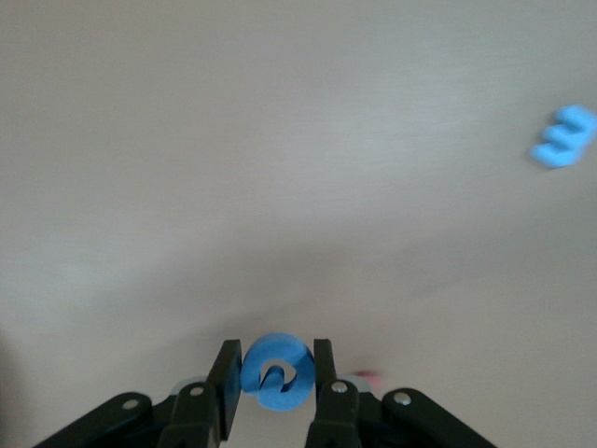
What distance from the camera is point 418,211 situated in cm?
24.3

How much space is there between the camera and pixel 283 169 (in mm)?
239

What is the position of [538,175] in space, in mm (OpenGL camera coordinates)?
(153, 32, -229)

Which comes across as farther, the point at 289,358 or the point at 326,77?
the point at 326,77

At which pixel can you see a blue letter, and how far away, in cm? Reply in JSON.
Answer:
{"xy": [277, 373], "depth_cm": 14.6}

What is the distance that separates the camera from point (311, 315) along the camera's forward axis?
9.79 inches

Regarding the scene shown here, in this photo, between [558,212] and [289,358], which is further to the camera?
[558,212]

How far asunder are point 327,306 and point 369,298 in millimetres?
30

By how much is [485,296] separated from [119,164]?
0.867ft

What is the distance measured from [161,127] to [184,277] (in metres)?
0.103

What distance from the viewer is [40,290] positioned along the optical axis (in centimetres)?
25.7

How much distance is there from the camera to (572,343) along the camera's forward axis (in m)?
0.243

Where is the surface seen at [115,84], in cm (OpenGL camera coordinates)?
(-12.4, 9.4, -23.9)

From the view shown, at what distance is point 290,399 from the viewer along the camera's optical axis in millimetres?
146

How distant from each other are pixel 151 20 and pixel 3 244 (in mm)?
188

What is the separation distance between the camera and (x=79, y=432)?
0.095m

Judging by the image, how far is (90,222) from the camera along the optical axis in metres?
0.251

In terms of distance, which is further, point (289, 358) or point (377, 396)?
point (377, 396)
